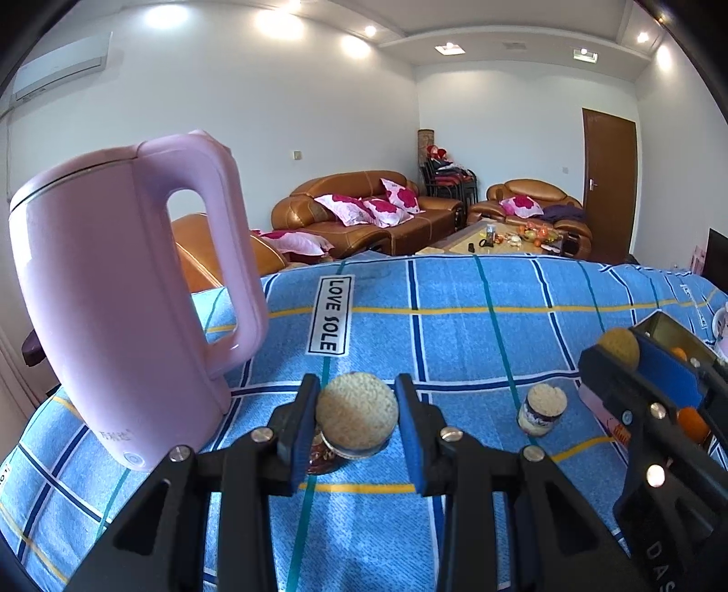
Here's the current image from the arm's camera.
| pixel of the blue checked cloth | x=455, y=328 |
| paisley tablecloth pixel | Paisley tablecloth not visible. |
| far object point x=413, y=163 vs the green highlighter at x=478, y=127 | Not found. |
